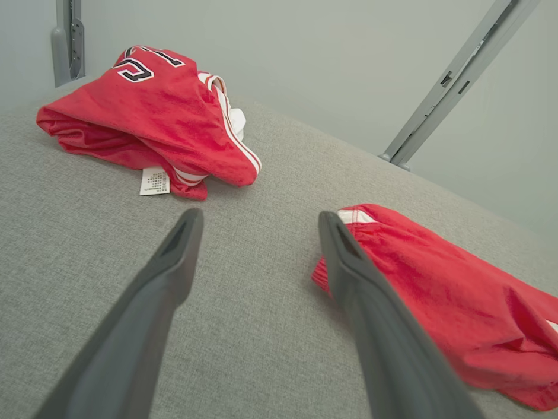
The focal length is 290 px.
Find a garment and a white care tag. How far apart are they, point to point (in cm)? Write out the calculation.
Garment: pixel (150, 117), depth: about 23.9 cm
White care tag: pixel (155, 180), depth: about 26.1 cm
Gap across the image: about 5.0 cm
Depth gap = 26.1 - 23.9 = 2.2 cm
Distance = sqrt(gap across the image^2 + depth gap^2) = sqrt(5.0^2 + 2.2^2) = 5.5 cm
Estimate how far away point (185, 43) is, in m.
0.796
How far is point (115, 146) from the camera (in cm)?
26.1
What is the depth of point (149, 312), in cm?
6.6
